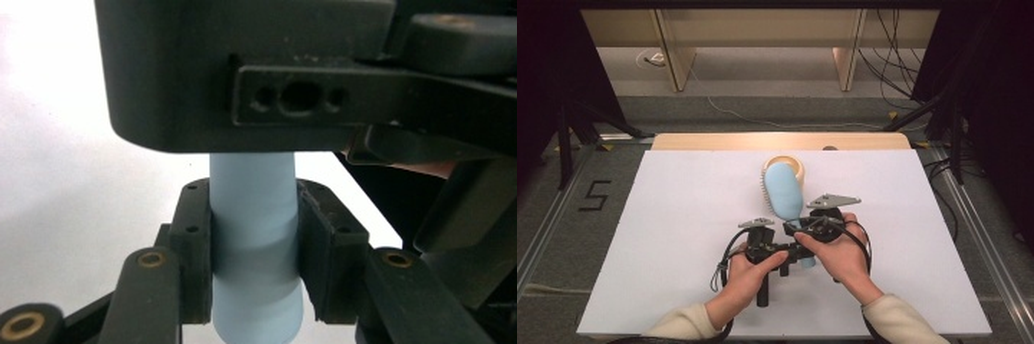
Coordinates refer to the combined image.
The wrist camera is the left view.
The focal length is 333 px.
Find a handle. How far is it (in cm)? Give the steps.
Position in the image: (254, 268)
Opposite edges: (216, 254), (296, 252)
Apparent size = √((296 − 216)² + (254 − 252)²) = 80 px
True size ≈ 2.6 cm
Depth = focal length × true size / apparent size = 333 × 2.6 / 80 = 10.8 cm
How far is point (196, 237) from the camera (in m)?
0.091
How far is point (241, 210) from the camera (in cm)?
10.3
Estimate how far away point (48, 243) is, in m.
0.131
